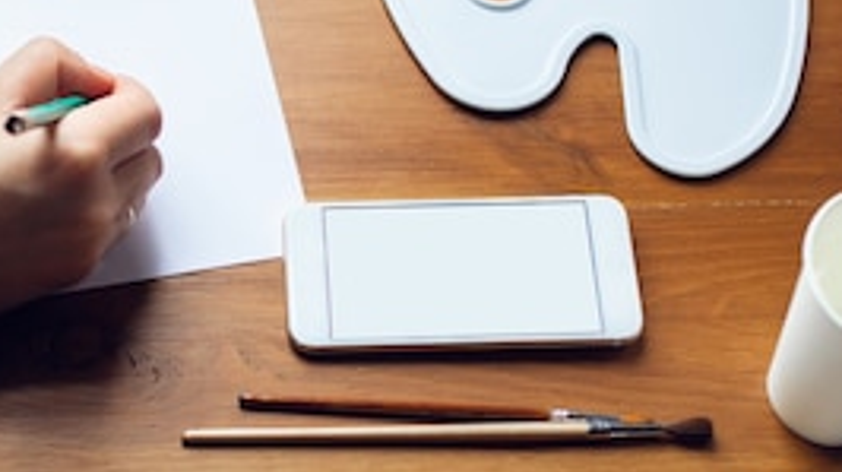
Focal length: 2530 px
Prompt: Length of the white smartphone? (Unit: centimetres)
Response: 13.4 cm, roughly.

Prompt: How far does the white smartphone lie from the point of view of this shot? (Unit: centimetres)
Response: Close to 98.3 cm.

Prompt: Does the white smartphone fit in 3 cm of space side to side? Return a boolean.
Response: false

